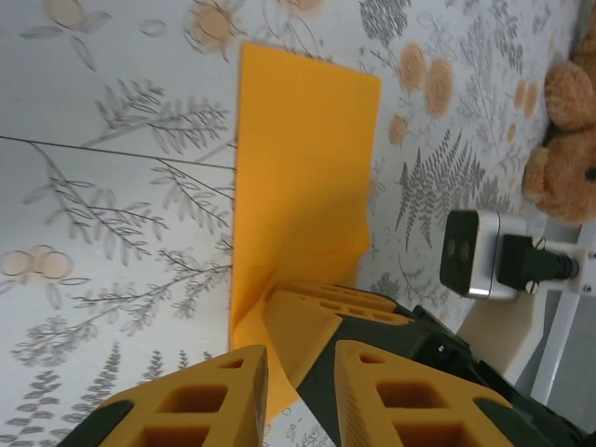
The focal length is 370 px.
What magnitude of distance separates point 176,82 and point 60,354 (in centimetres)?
10.4

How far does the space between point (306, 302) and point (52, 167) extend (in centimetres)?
11.0

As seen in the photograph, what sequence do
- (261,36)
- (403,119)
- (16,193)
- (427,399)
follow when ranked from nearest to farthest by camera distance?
(427,399) < (16,193) < (261,36) < (403,119)

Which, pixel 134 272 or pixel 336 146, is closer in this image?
pixel 134 272

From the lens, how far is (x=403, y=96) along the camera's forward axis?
0.760 ft

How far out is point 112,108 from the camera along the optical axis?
0.12 m

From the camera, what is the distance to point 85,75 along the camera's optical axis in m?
0.11

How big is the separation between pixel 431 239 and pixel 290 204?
0.571ft

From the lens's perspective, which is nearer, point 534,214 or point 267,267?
point 267,267

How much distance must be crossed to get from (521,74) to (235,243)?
1.181ft

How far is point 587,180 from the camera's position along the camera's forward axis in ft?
1.39

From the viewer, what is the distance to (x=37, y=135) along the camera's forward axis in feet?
0.35

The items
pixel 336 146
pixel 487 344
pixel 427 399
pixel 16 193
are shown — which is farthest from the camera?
pixel 336 146

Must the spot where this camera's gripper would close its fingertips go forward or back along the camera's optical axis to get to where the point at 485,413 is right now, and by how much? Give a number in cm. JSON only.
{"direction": "back", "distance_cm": 3.5}

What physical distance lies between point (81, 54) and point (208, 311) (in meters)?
0.11

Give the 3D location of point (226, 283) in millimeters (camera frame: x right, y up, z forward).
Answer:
(-31, -28, 170)

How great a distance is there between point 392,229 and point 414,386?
19.7 cm

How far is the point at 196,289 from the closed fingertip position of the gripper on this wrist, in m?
0.08

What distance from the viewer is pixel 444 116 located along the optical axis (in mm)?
274

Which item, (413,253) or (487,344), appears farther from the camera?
(413,253)

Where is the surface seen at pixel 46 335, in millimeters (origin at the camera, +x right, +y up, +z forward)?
(-83, -38, 122)

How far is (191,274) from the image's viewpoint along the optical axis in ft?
0.51

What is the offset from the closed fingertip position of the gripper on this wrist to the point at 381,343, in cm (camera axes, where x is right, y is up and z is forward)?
(3.2, -1.2, 5.1)

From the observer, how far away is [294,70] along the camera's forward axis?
0.546 ft

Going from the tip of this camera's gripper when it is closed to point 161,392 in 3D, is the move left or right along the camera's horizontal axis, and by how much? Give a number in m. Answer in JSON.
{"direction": "left", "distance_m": 0.026}

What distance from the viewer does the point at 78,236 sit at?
12.2 centimetres

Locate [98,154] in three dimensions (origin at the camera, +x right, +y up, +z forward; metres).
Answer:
(-0.064, 0.023, 0.120)
